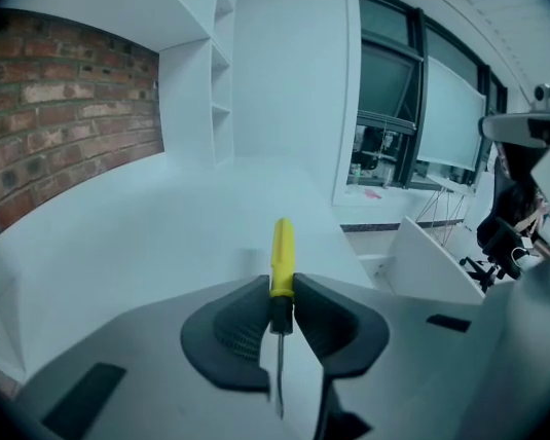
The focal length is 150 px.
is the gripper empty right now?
No, there's a tool between its fingers.
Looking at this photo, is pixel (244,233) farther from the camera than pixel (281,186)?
No.
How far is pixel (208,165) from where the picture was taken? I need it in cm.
56.2
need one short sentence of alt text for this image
A gripper holds a yellow-handled screwdriver above a white surface, with a brick wall to the left and windows to the right.
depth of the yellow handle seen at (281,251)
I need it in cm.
12.3
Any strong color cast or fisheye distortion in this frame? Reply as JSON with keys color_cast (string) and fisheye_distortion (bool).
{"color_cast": "teal", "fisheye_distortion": true}
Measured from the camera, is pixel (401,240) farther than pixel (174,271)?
Yes.
